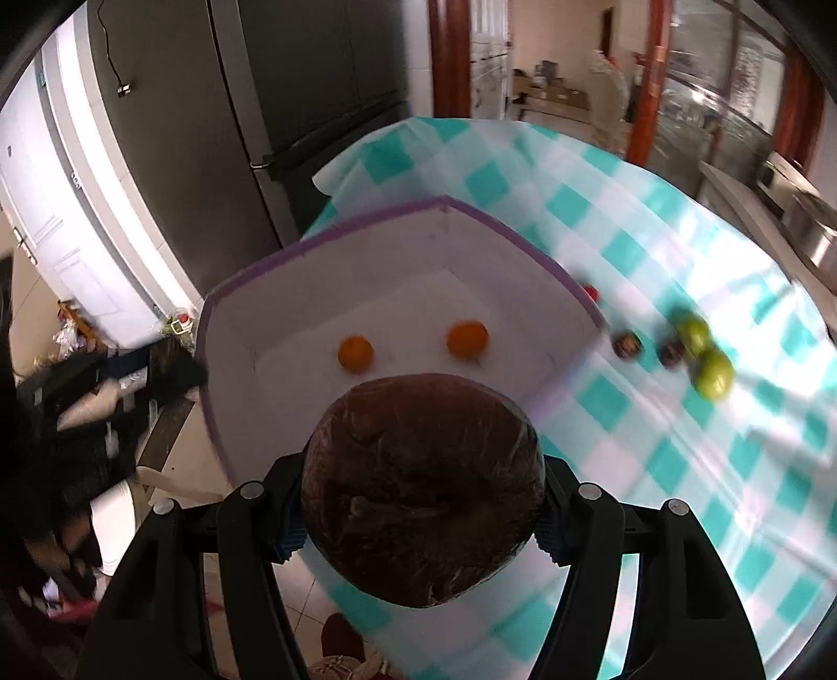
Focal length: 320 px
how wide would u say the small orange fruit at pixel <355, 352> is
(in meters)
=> 0.039 m
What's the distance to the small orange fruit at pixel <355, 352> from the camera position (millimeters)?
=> 328 mm
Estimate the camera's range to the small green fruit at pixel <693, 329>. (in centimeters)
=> 30.8 cm
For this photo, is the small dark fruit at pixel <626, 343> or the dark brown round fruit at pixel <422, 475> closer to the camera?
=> the dark brown round fruit
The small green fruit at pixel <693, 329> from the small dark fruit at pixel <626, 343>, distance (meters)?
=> 0.109 m
